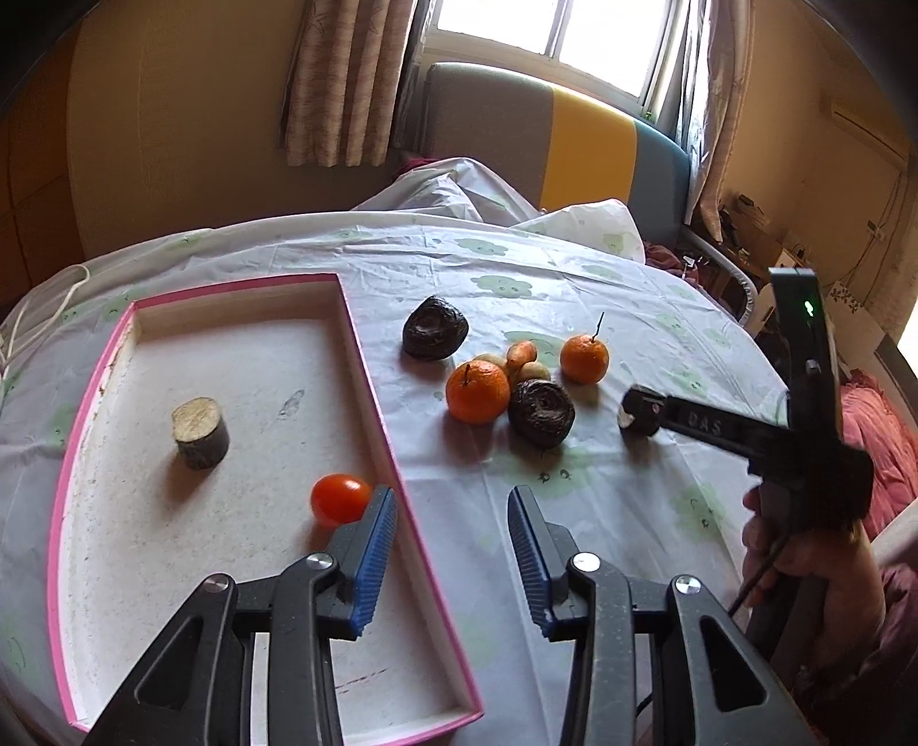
Input: How far should the orange near (476, 387) move left/right, up/down and forward/back, in the camera's frame, to reach where the tomato near (339, 498) is? [centimetres]
Output: left by 6.2 cm, then down by 5.0 cm, then back by 6.0 cm
Input: Would a finger opening of 2 cm be too small for the orange near (476, 387)?
Output: yes
